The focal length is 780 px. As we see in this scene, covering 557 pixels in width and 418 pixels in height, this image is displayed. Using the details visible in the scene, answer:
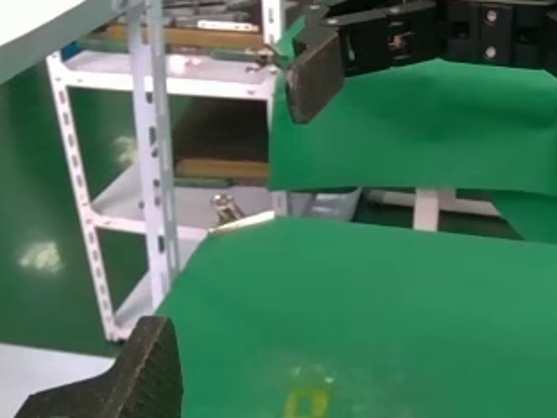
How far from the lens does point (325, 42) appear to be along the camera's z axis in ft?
1.02

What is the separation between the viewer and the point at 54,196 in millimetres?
2590

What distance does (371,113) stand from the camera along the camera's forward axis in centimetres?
143.3

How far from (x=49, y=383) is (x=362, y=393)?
1.036 ft

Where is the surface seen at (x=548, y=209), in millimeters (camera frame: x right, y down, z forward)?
(515, 0, 1441)

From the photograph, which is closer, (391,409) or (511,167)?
(391,409)

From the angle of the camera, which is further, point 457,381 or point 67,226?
point 67,226

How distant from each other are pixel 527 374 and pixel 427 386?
8.3 cm

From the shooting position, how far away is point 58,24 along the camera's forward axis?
0.47 meters

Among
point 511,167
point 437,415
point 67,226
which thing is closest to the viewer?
point 437,415

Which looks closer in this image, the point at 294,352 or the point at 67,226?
the point at 294,352

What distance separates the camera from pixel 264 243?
2.501ft

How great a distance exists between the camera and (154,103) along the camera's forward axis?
2.068 ft

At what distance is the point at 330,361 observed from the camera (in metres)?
0.60

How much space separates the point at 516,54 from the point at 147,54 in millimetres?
342

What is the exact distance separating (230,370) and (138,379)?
46.8 cm

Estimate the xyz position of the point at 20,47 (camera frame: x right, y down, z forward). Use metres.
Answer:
(-0.133, -0.083, 0.438)

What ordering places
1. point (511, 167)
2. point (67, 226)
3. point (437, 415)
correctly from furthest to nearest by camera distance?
1. point (67, 226)
2. point (511, 167)
3. point (437, 415)

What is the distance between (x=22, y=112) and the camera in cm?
320.7

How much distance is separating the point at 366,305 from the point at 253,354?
0.12 m

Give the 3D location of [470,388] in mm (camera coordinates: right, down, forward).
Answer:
(146, 136, 570)

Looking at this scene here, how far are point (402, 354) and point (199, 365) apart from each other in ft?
0.52

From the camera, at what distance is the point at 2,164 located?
2.80m
